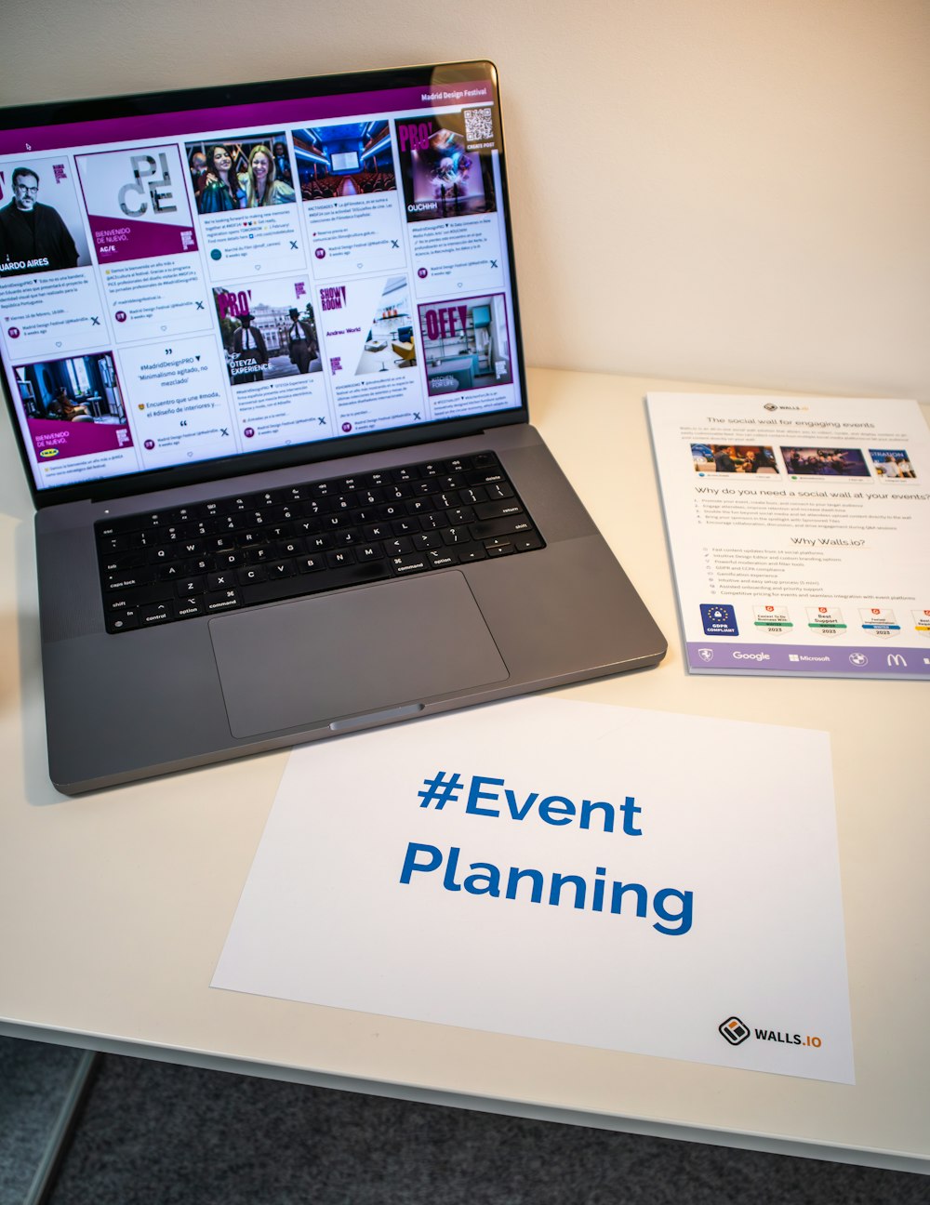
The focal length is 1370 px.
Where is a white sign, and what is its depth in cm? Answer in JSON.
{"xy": [564, 882], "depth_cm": 70.8}
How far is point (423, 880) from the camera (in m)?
0.710
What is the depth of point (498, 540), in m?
0.859
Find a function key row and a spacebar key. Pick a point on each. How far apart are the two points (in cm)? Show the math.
Function key row: at (327, 492), depth ≈ 88.7 cm
Spacebar key: at (313, 582), depth ≈ 83.0 cm
Gap in the image plane ≈ 5.9 cm
Depth gap = 88.7 - 83.0 = 5.7 cm
Straight-line distance = √(gap in the image plane² + depth gap²) = √(5.9² + 5.7²) = 8.2 cm
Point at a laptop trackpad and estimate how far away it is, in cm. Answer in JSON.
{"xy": [352, 652], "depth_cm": 79.3}
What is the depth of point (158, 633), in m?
0.798
